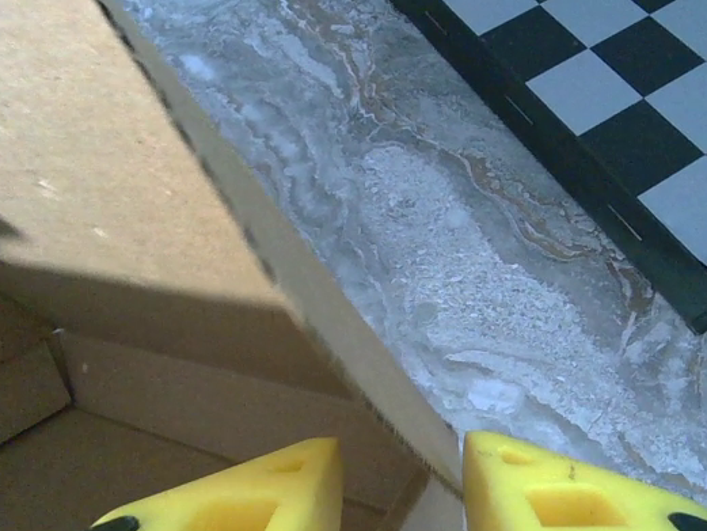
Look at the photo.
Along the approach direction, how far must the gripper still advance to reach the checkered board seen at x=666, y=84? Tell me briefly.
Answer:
195 mm or so.
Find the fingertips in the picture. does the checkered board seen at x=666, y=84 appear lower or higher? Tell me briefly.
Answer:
In the picture, the checkered board seen at x=666, y=84 appears higher than the fingertips.
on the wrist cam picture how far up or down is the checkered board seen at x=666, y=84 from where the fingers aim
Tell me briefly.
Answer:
Target offset 41 mm up.
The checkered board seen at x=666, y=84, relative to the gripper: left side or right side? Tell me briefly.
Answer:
Right, I think.
